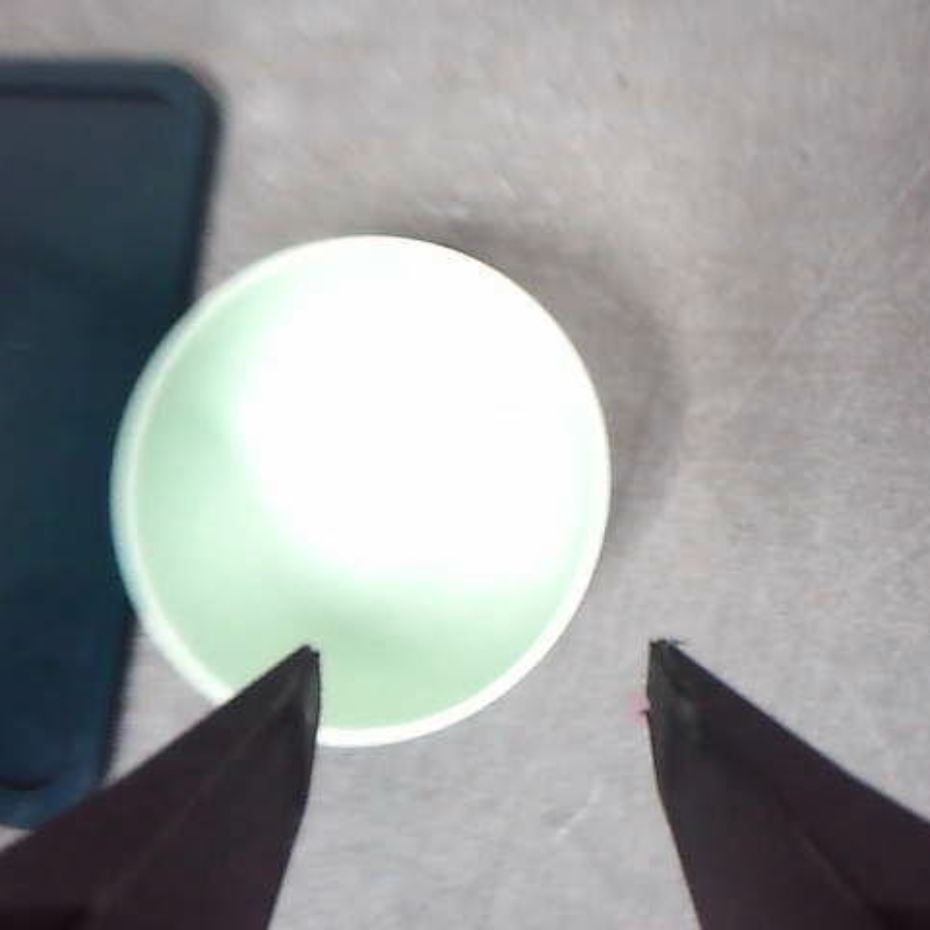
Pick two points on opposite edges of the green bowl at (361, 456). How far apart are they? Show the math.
Physical size: about 14.1 cm
Edges: (132, 395), (590, 575)
Size in pixels = sqrt((590 - 132)^2 + (575 - 395)^2) = 492 px
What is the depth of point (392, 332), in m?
0.288
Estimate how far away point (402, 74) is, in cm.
30.4
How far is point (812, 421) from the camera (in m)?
0.270
